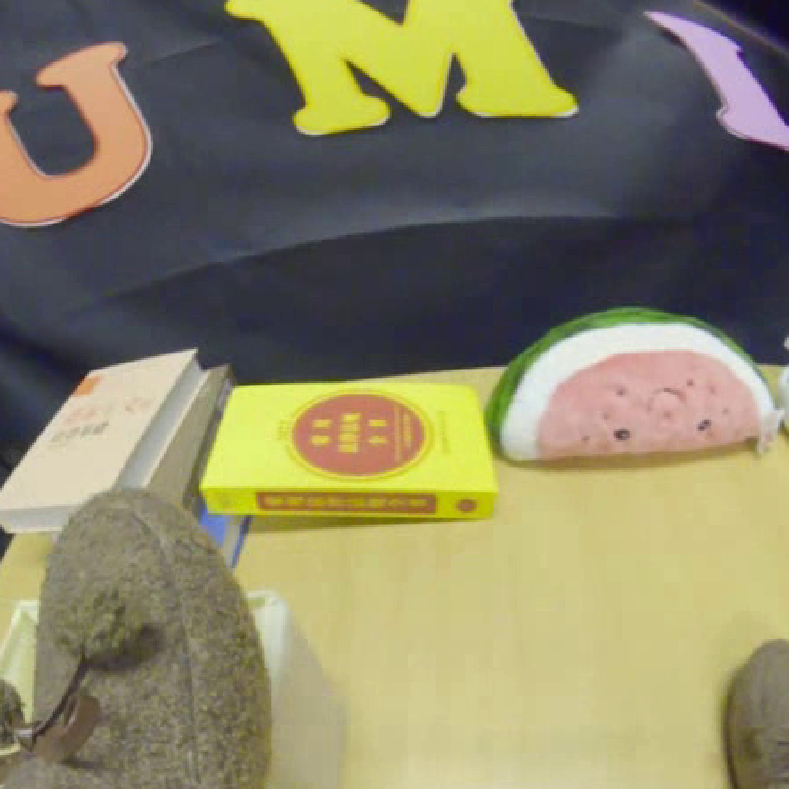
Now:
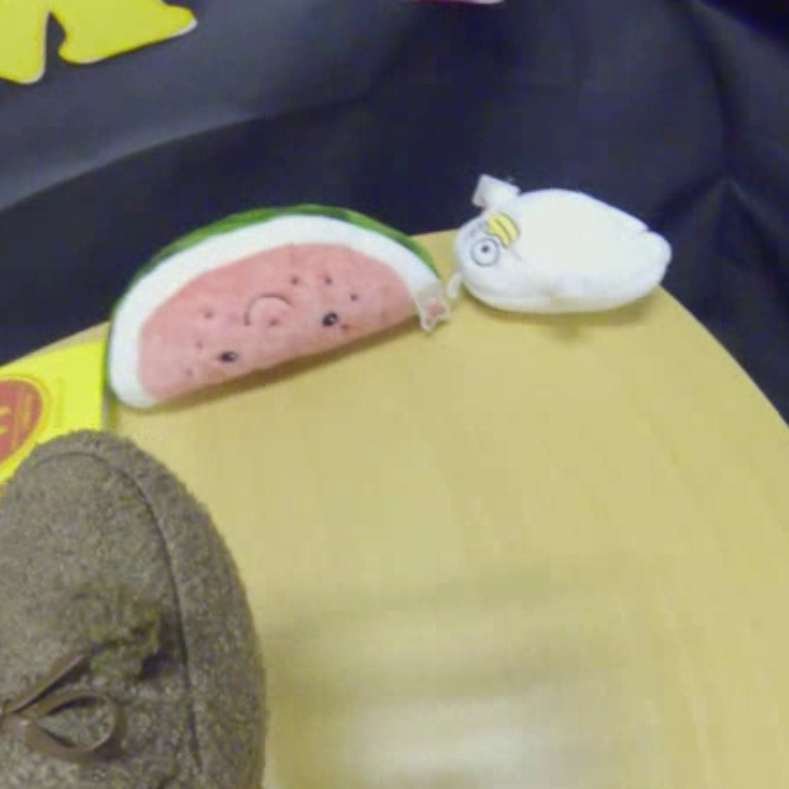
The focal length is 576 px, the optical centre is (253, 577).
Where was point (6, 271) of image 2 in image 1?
[358, 292]
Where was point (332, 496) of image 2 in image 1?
[692, 575]
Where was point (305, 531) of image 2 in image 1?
[673, 601]
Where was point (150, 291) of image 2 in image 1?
[568, 355]
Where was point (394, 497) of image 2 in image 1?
[737, 586]
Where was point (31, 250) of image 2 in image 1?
[390, 279]
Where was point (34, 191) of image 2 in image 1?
[411, 224]
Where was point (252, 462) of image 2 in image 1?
[625, 531]
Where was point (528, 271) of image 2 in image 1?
out of view
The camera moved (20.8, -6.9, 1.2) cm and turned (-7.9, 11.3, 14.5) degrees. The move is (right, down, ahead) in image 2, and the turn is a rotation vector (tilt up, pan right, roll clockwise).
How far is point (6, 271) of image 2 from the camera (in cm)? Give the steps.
Same point in image 1: (358, 292)
Lens distortion: too large to triangulate
Estimated depth ≈ 57.9 cm
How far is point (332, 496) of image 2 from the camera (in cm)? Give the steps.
Same point in image 1: (692, 575)
Lens distortion: too large to triangulate
Estimated depth ≈ 41.1 cm
